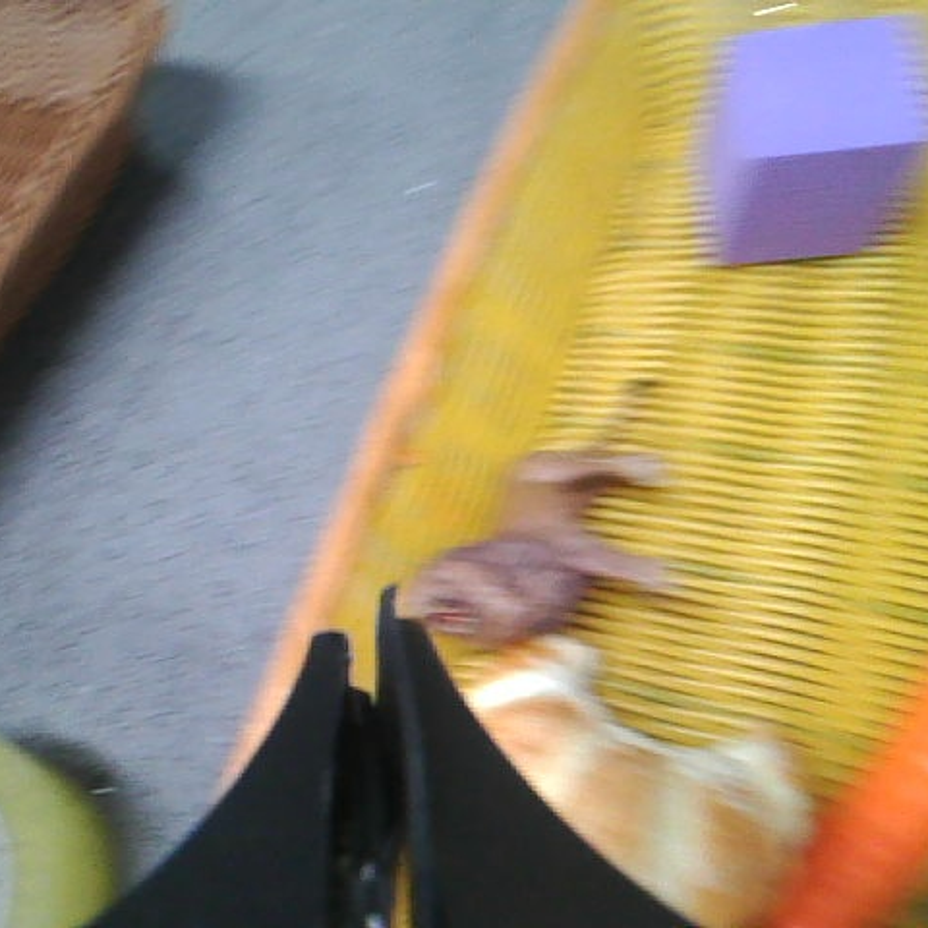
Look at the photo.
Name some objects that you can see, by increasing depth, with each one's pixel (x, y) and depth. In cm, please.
brown toy animal: [714, 832], 24.6 cm
brown toy animal: [521, 582], 28.4 cm

